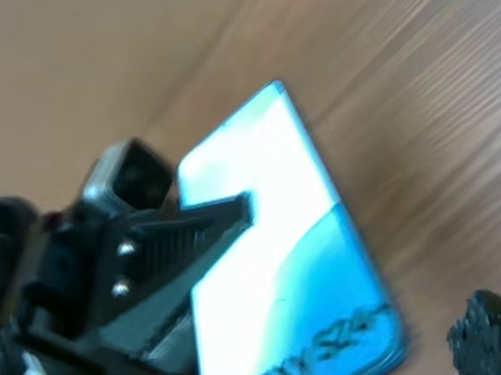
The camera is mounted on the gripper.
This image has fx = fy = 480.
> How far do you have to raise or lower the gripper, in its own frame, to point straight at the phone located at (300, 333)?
4.5 cm down
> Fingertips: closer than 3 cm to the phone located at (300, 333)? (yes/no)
no
